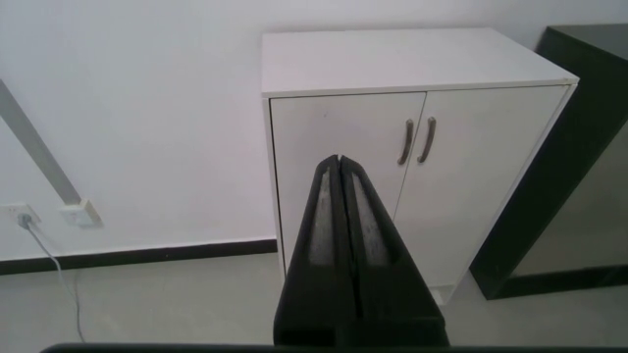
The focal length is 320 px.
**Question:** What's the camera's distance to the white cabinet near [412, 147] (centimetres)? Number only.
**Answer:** 57.4

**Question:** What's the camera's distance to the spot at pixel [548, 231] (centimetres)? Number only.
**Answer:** 79.7

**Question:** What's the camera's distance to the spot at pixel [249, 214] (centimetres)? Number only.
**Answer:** 103.8

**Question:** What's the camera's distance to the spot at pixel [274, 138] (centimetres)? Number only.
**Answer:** 50.9

